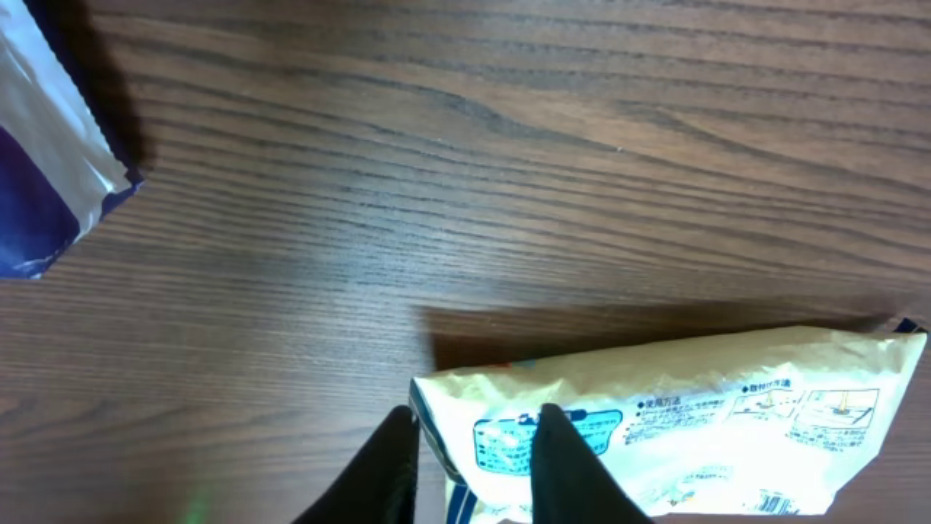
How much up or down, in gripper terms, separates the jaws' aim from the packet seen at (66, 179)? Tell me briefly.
About 1.7 inches up.
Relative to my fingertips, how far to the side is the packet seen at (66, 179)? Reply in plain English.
3.6 inches to the left to line up with the packet seen at (66, 179).
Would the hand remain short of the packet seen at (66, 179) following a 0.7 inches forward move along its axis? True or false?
True
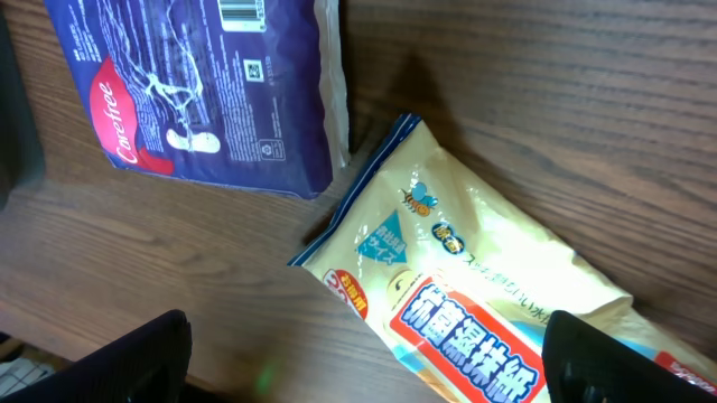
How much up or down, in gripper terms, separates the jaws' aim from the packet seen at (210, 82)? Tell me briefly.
About 2.0 inches up.
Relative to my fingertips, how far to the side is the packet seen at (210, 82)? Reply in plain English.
2.4 inches to the left to line up with the packet seen at (210, 82).
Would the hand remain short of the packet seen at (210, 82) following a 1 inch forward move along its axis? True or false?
True
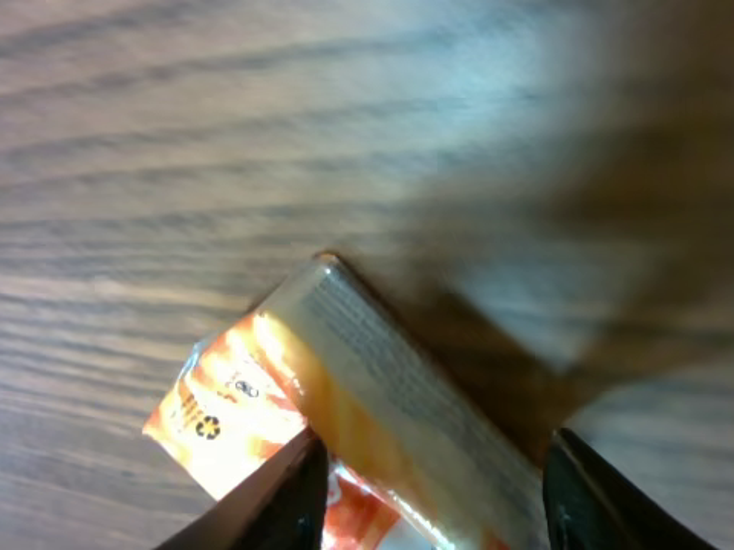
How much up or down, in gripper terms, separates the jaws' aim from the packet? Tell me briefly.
About 0.8 inches up.
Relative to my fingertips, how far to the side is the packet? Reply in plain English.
0.8 inches to the left to line up with the packet.
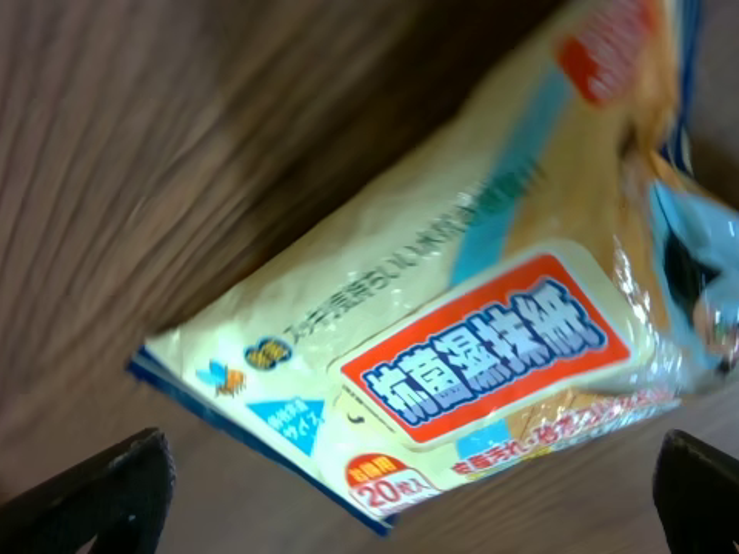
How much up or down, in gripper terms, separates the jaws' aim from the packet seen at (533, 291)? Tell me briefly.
About 0.5 inches up.
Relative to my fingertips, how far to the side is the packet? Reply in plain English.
1.3 inches to the right to line up with the packet.
